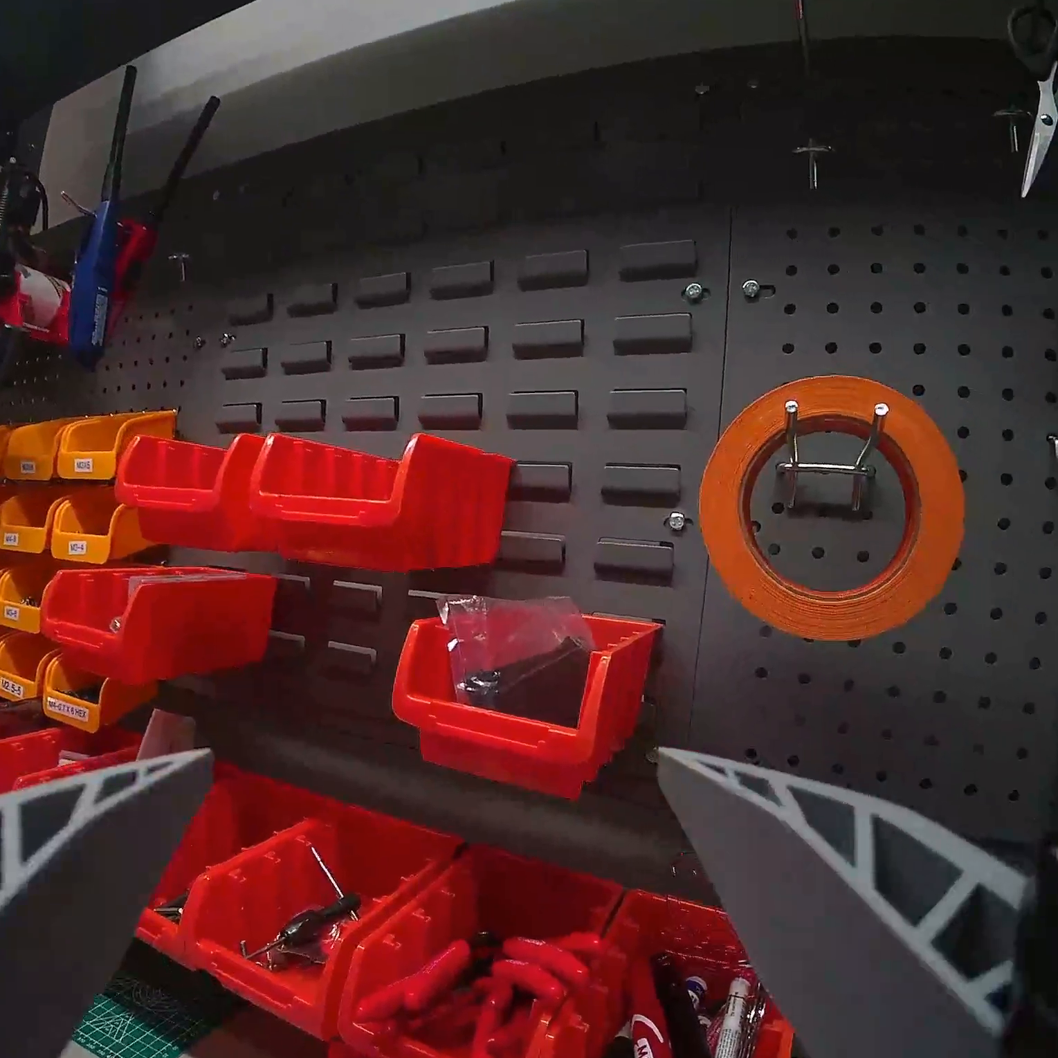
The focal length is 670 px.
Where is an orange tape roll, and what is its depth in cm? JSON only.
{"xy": [834, 603], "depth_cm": 28.6}
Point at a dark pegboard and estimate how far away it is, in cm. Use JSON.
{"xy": [982, 684], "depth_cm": 34.2}
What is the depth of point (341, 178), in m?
0.560
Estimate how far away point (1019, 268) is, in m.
0.328
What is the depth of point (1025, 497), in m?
0.332
